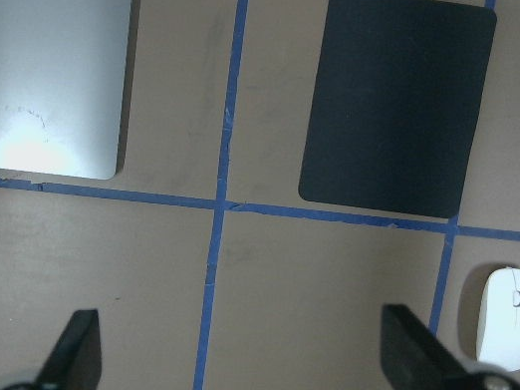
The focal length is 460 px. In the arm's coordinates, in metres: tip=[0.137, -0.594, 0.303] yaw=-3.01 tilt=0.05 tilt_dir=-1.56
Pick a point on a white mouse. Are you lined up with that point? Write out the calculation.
White mouse: at (498, 324)
Spot straight below the gripper: (214, 190)
Gap right in the picture ≈ 0.292 m
Gap up in the picture ≈ -0.147 m
Picture right, in the arm's axes = (cos(yaw), sin(yaw)) = (cos(-3.01), sin(-3.01)) = (-0.991, -0.131)
Picture up, in the arm's axes = (-sin(yaw), cos(yaw)) = (0.131, -0.991)
Move = gap right × picture right + gap up × picture up = 0.292 × (-0.991, -0.131) + (-0.147) × (0.131, -0.991) = (-0.309, 0.107) m
New position = tip + move = (0.137, -0.594) + (-0.309, 0.107) = (-0.172, -0.487) m
Length of the move = √((-0.309)² + 0.107²) = 0.327 m
Lined up (within 0.02 m)? 0.327 ≥ 0.02, so no
